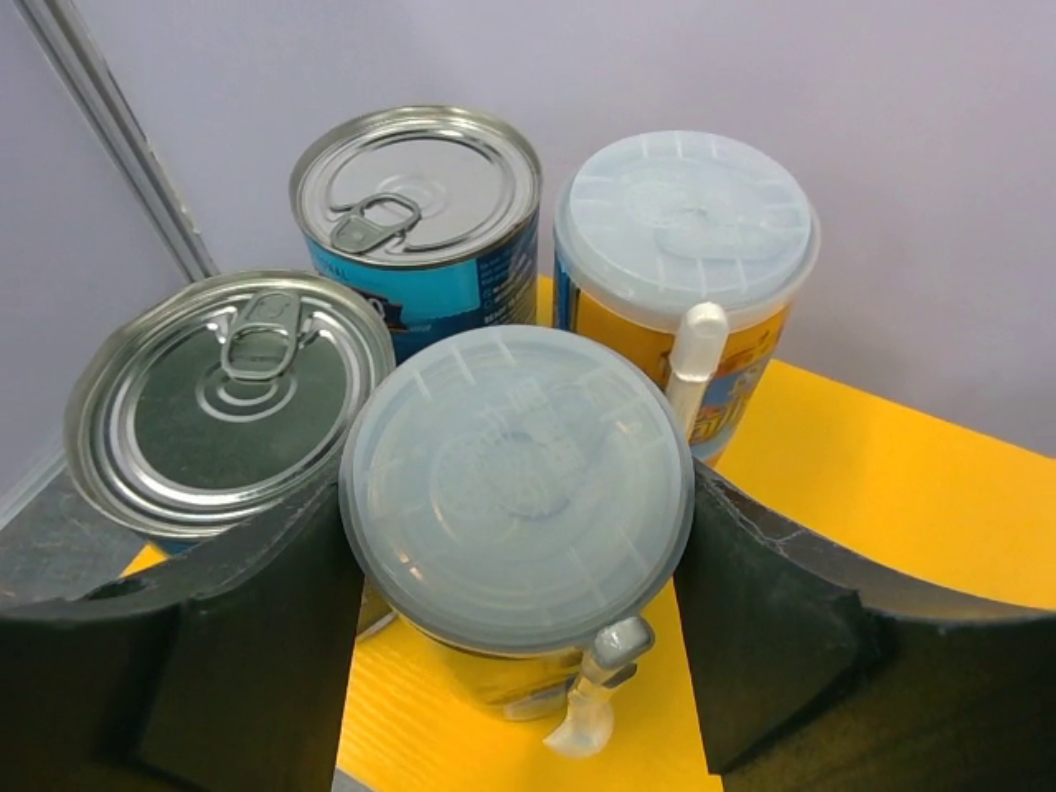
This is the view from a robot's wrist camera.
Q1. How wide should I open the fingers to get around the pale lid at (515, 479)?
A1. roughly 0.062 m

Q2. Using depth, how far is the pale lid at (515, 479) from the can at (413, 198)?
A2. roughly 0.139 m

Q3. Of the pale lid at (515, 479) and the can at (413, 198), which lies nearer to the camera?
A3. the pale lid

